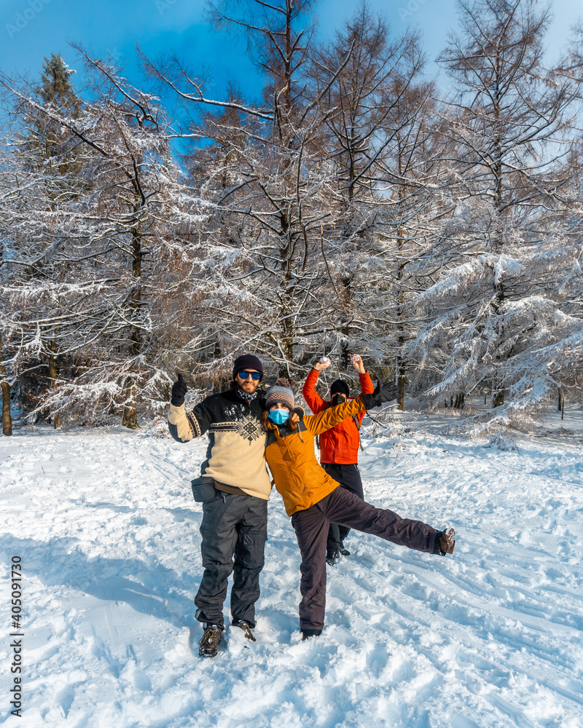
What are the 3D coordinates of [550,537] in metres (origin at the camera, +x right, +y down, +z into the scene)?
(2.84, 1.90, 4.16)

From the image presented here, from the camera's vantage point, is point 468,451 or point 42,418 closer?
point 468,451

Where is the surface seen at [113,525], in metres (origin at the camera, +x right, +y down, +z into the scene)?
(-2.21, 2.00, 4.70)

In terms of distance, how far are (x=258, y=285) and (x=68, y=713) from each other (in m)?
7.66

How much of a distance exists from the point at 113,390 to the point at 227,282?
501cm

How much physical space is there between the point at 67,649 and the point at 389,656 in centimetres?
210

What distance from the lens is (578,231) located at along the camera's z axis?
934 cm

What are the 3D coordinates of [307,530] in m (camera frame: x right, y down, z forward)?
(0.11, 1.21, 2.76)

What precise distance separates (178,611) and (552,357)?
30.1 ft

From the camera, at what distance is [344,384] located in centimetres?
415

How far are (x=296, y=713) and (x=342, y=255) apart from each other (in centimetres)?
901

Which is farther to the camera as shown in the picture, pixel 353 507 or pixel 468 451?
pixel 468 451

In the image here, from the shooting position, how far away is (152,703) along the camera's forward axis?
206cm

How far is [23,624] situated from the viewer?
277cm

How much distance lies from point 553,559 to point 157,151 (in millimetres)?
11039

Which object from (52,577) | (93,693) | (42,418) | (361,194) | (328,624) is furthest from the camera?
(42,418)

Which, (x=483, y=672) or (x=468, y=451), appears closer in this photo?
(x=483, y=672)

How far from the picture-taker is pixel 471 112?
10.2 metres

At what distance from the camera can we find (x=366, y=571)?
143 inches

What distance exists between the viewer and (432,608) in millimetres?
2998

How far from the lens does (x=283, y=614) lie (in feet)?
9.75

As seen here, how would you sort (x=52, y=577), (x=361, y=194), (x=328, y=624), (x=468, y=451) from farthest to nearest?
(x=361, y=194) > (x=468, y=451) > (x=52, y=577) > (x=328, y=624)

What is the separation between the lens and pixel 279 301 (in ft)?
28.5
